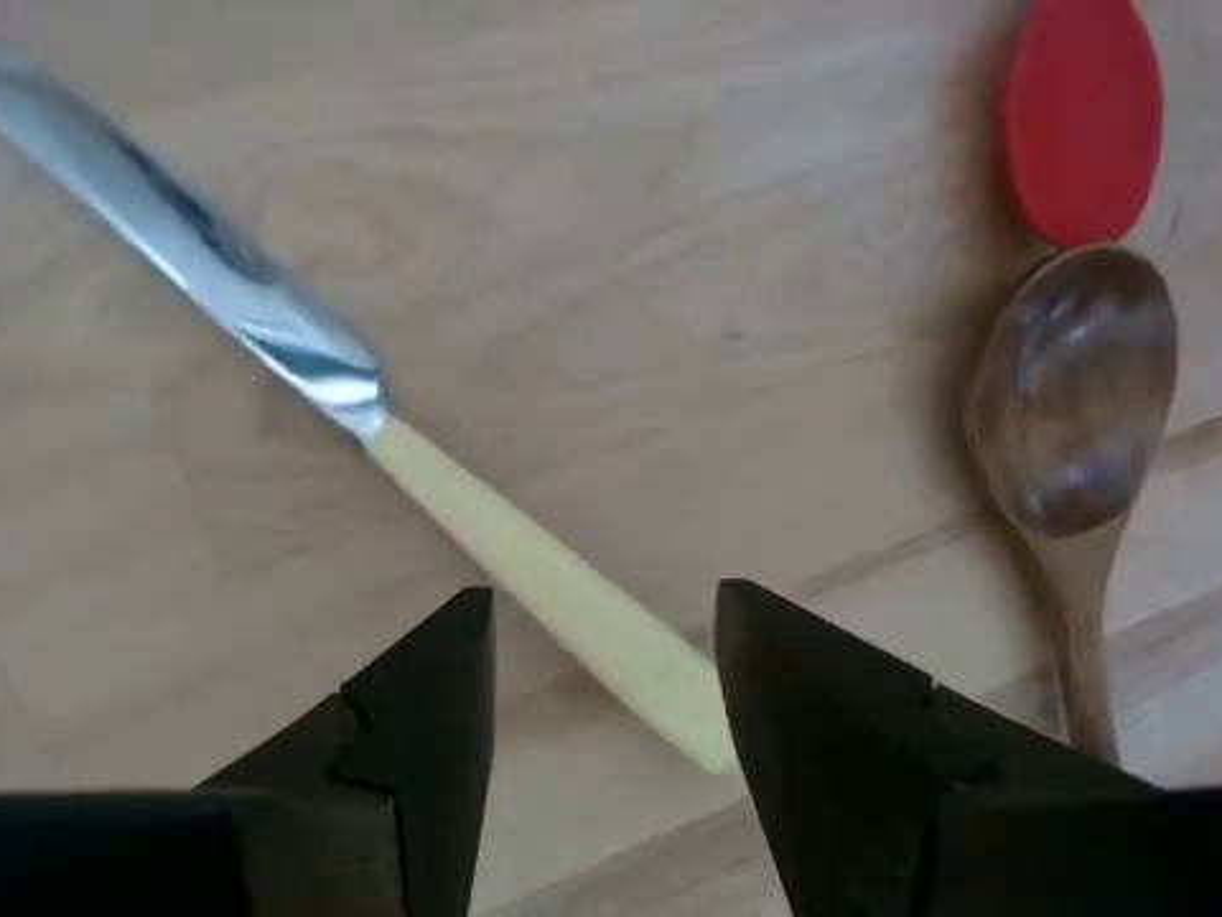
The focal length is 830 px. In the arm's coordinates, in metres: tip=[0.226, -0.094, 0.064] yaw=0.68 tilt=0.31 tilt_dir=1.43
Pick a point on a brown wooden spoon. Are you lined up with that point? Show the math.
Brown wooden spoon: at (1067, 403)
Where the gripper would land: (497, 512)
Offset right in the picture ≈ 0.133 m
Offset up in the picture ≈ 0.021 m
Picture right, in the arm's axes = (cos(yaw), sin(yaw)) = (cos(0.68), sin(0.68)) = (0.778, 0.629)
Picture up, in the arm's axes = (-sin(yaw), cos(yaw)) = (-0.629, 0.778)
Move = offset right · picture right + offset up · picture up = 0.133 · (0.778, 0.629) + 0.021 · (-0.629, 0.778) = (0.090, 0.100) m
Goal = tip + move = (0.226, -0.094) + (0.090, 0.100) = (0.316, 0.006) m
Distance to move = √(0.090² + 0.100²) = 0.135 m
Lined up (within 0.02 m)? 0.135 ≥ 0.02, so no
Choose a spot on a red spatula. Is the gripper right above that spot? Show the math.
Red spatula: at (1085, 75)
Where the gripper would land: (497, 512)
Offset right in the picture ≈ 0.139 m
Offset up in the picture ≈ 0.097 m
Picture right, in the arm's axes = (cos(yaw), sin(yaw)) = (cos(0.68), sin(0.68)) = (0.778, 0.629)
Picture up, in the arm's axes = (-sin(yaw), cos(yaw)) = (-0.629, 0.778)
Move = offset right · picture right + offset up · picture up = 0.139 · (0.778, 0.629) + 0.097 · (-0.629, 0.778) = (0.047, 0.163) m
Goal = tip + move = (0.226, -0.094) + (0.047, 0.163) = (0.273, 0.069) m
Distance to move = √(0.047² + 0.163²) = 0.170 m
Lined up (within 0.02 m)? 0.170 ≥ 0.02, so no
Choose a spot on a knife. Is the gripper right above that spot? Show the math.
Knife: at (276, 319)
Where the gripper would land: (497, 512)
Offset right in the picture ≈ -0.045 m
Offset up in the picture ≈ 0.040 m
Picture right, in the arm's axes = (cos(yaw), sin(yaw)) = (cos(0.68), sin(0.68)) = (0.778, 0.629)
Picture up, in the arm's axes = (-sin(yaw), cos(yaw)) = (-0.629, 0.778)
Move = offset right · picture right + offset up · picture up = -0.045 · (0.778, 0.629) + 0.040 · (-0.629, 0.778) = (-0.060, 0.003) m
Goal = tip + move = (0.226, -0.094) + (-0.060, 0.003) = (0.166, -0.091) m
Distance to move = √((-0.060)² + 0.003²) = 0.060 m
Lined up (within 0.02 m)? 0.060 ≥ 0.02, so no
